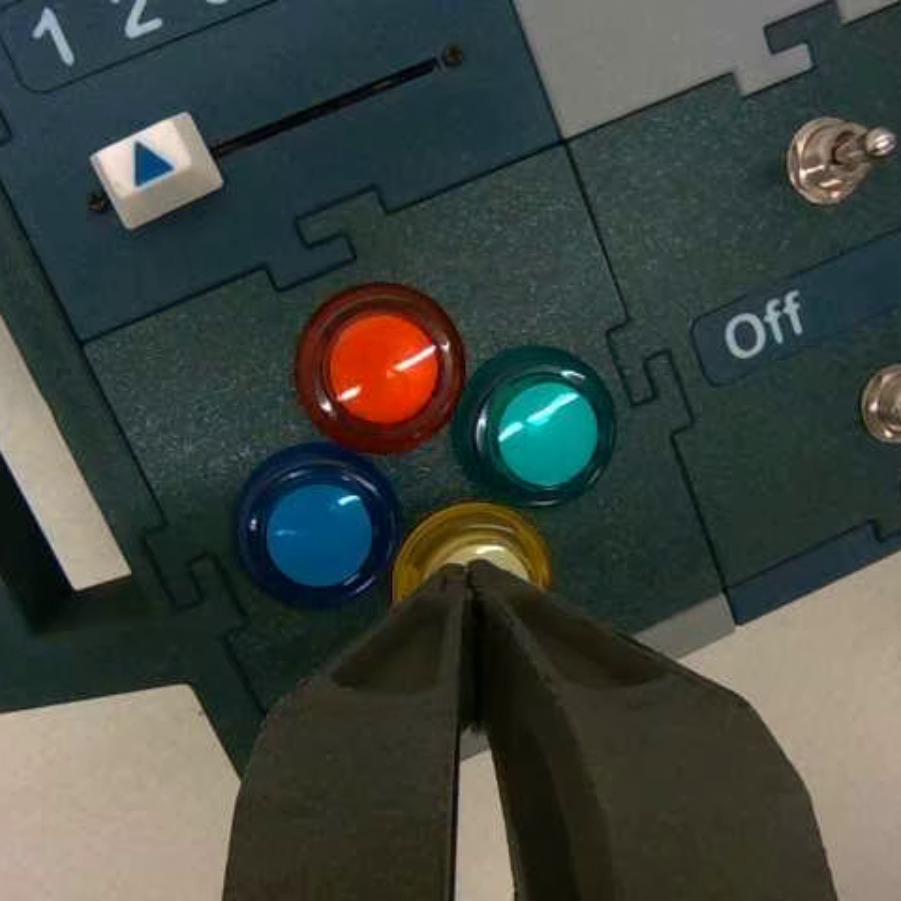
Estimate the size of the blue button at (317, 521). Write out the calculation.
Physical size: about 3.2 cm
Edges: (288, 605), (343, 451)
Size in pixels = sqrt((343 - 288)^2 + (605 - 451)^2) = 164 px
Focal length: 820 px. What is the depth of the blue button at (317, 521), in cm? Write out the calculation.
Depth = focal length * physical size / size in pixels = 820 * 3.2 / 164 = 16.0 cm
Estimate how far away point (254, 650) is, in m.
0.16
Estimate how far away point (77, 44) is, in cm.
14.2
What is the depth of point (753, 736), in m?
0.08
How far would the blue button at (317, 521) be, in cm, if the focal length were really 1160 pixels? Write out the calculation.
Depth = focal length * physical size / size in pixels = 1160 * 3.2 / 164 = 22.6 cm
